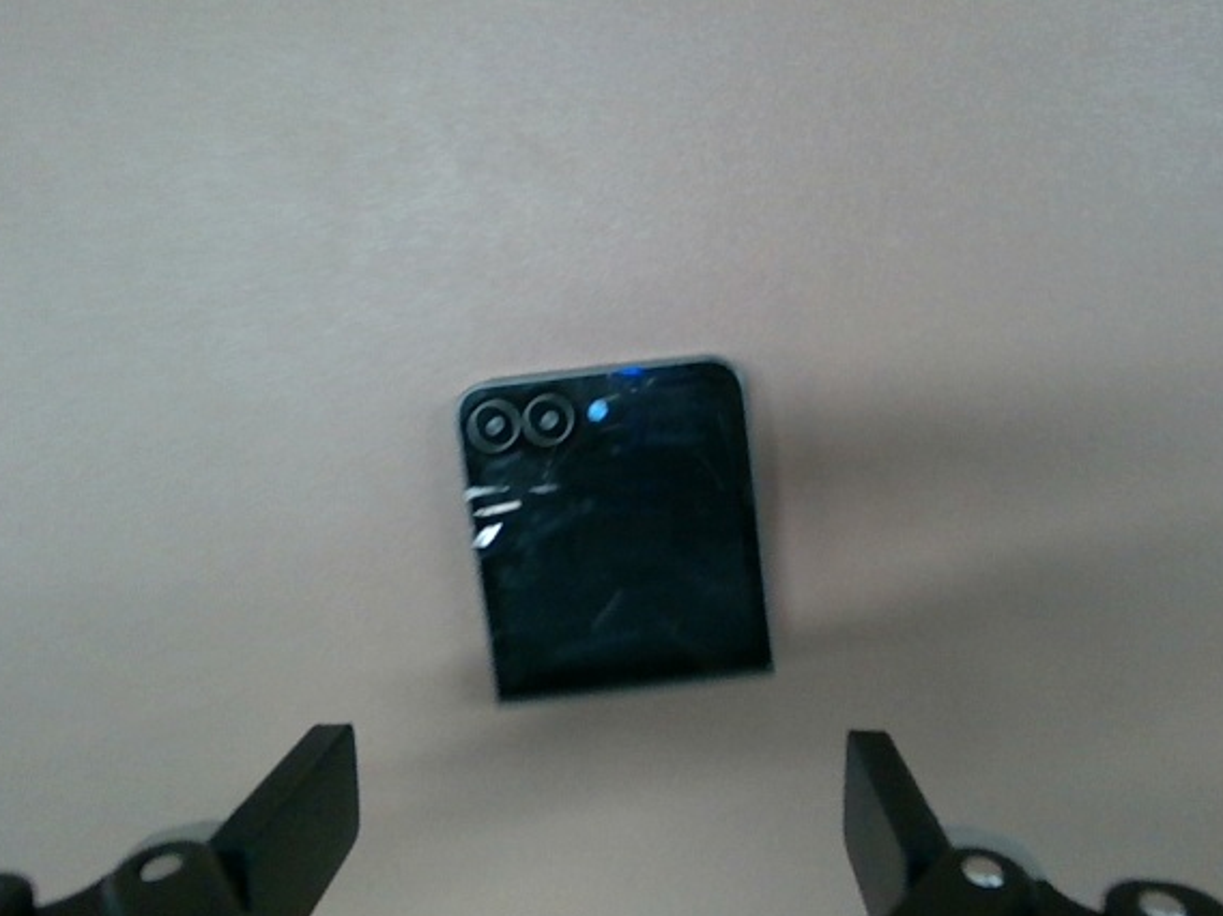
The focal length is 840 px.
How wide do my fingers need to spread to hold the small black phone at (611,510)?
Best guess: 73 mm.
